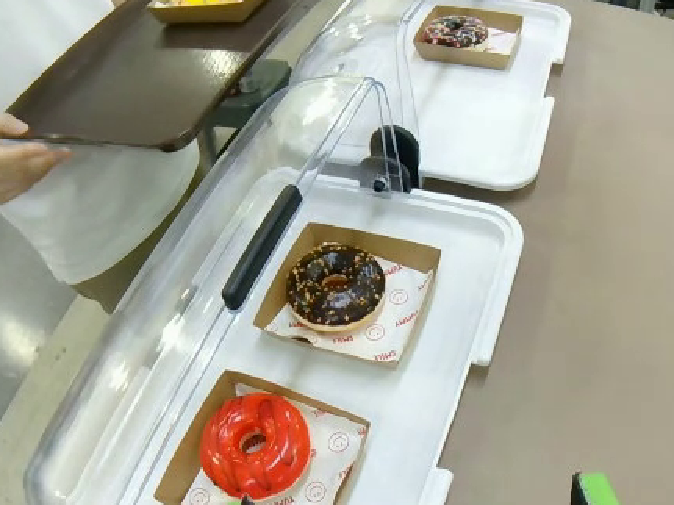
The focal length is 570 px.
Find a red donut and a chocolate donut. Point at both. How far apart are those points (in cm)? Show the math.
Red donut: at (263, 471), depth ≈ 43.0 cm
Chocolate donut: at (337, 286), depth ≈ 52.3 cm
Gap across the image ≈ 16.0 cm
Depth gap = 52.3 - 43.0 = 9.3 cm
Straight-line distance = sqrt(gap across the image^2 + depth gap^2) = sqrt(16.0^2 + 9.3^2) = 18.5 cm
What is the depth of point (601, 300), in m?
0.520
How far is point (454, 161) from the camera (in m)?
0.622
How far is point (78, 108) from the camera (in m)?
0.501
